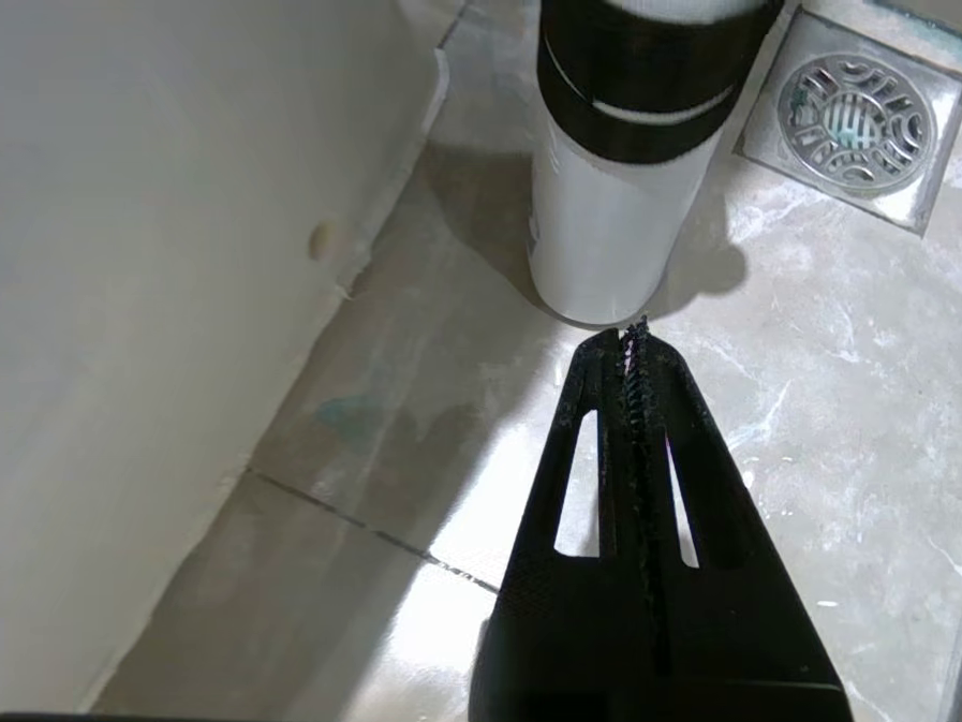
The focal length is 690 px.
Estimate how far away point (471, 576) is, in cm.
29.7
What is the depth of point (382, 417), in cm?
31.4
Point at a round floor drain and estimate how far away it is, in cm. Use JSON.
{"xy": [851, 108], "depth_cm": 37.6}
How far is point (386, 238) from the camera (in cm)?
33.9
